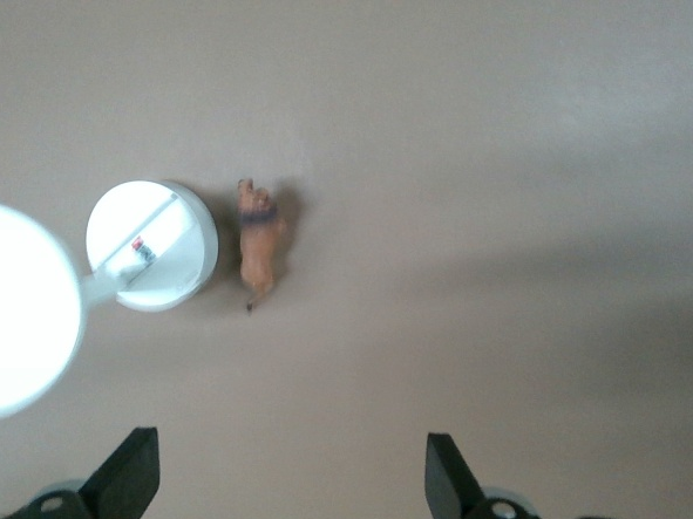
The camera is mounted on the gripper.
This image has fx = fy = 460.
- side shift to align with the lion statue at 260,243: 0.041 meters to the left
- the lion statue at 260,243 forward separation from the gripper tips along the gripper's axis: 0.226 meters
- Camera frame vertical offset sign from the tool axis for the lion statue at 260,243: up
